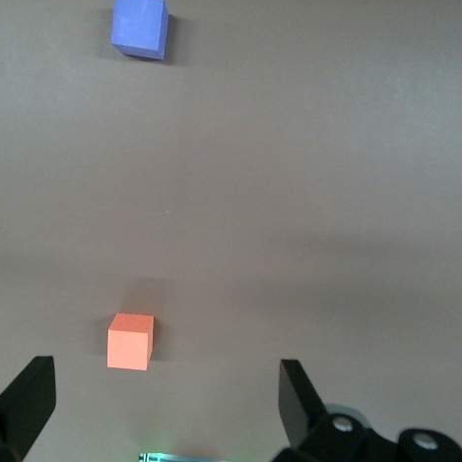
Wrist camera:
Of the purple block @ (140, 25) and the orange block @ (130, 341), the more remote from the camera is the orange block.
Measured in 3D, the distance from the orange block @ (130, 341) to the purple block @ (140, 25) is 433 millimetres.
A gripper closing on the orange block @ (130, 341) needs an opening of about 66 millimetres.
